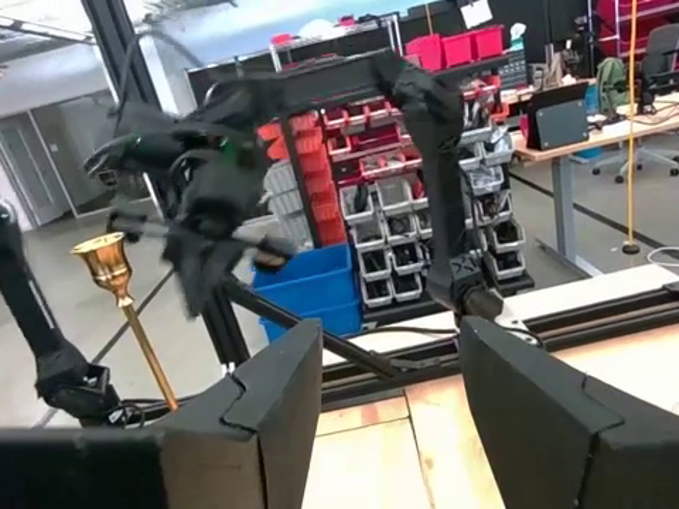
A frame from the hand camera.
please estimate depth for the surface at [364, 239]
Give it in meters. Tell me briefly.
2.32 m.
Tell me the distance from the viewpoint to the surface at [297, 375]. Give it in meters. Tell me briefly.
Estimated at 0.08 m.
If I'm looking through this camera, how far away is the surface at [545, 115] in meters? Tell me briefly.
Around 2.05 m.
How far off is the surface at [671, 154] from the surface at [241, 202] in meters? Tell me briefly.
About 4.50 m.
In three-dimensional space, how far apart are the surface at [297, 375] and the surface at [178, 318] in meters? Tell me briefly.
Just about 3.26 m.
In terms of distance to the camera, which is greater: the surface at [241, 202] or the surface at [671, 154]? Answer in a sentence.
The surface at [671, 154] lies farther out.
Which has more distance from the camera: the surface at [118, 154] or the surface at [178, 318]? Answer in a sentence.
The surface at [178, 318] is further.
